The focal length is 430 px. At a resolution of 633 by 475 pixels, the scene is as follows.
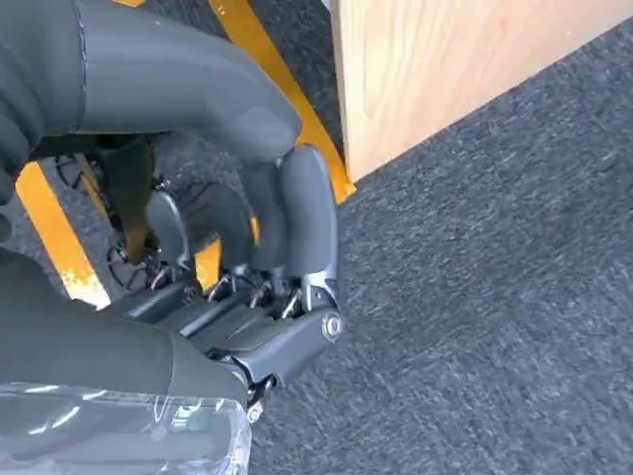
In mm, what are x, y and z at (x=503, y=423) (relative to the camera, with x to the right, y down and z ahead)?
(304, 301, 697)

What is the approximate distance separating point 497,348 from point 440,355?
0.094m

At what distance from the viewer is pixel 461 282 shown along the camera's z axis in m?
0.727

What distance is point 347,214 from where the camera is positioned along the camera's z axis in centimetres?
74.9

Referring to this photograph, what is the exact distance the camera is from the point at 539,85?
0.753 meters

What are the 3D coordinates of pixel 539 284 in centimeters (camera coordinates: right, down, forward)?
(37.0, 7.8, 71.7)

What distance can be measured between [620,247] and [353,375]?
1.605ft

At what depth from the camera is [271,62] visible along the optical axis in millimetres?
792

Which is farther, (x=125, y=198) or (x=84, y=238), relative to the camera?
(x=84, y=238)

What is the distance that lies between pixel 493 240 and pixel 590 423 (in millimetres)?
327

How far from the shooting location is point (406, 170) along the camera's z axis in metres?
0.752

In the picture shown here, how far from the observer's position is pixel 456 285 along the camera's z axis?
28.61 inches

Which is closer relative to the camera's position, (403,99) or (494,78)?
(403,99)

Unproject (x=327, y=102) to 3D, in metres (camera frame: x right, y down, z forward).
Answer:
(0.020, -0.246, 0.780)

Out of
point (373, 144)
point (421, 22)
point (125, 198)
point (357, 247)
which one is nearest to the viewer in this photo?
point (421, 22)

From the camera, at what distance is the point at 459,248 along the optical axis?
2.402ft

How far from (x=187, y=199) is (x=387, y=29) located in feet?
1.726

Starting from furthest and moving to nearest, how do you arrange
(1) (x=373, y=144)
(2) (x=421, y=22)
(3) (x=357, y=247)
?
1. (3) (x=357, y=247)
2. (1) (x=373, y=144)
3. (2) (x=421, y=22)

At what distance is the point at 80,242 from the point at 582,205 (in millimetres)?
882

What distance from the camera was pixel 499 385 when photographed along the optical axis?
705mm

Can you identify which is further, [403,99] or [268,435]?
[268,435]

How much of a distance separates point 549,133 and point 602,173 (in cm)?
11.0

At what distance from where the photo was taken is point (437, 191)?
0.744m
